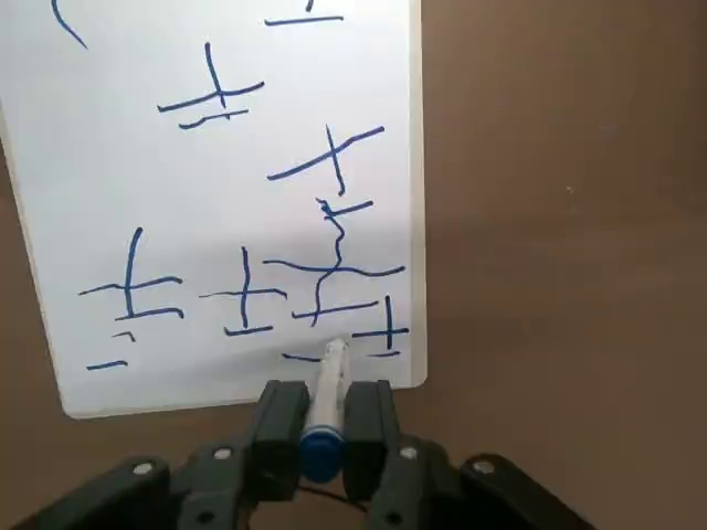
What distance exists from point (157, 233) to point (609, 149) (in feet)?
0.88

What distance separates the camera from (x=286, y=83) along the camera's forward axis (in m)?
0.23

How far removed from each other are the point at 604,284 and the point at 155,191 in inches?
10.98

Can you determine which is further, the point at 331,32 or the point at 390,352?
the point at 390,352

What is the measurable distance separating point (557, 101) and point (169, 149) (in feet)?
0.72

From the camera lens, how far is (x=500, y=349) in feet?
0.91

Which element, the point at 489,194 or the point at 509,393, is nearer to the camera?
the point at 489,194

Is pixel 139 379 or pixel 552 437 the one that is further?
pixel 552 437

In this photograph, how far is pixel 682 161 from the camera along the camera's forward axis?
26.1 cm

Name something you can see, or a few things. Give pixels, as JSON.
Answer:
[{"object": "blue pen", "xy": [330, 373]}]

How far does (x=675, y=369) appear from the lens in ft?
0.97

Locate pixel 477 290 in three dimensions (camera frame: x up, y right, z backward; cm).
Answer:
(-1.3, 7.5, -26.6)

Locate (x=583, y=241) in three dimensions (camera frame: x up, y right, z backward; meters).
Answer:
(0.018, 0.142, -0.266)

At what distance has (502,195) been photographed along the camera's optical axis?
255mm

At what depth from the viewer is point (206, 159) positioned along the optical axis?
232 mm

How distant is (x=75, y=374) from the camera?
252 millimetres

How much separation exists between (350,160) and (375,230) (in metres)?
0.04

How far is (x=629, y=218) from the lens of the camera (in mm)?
266
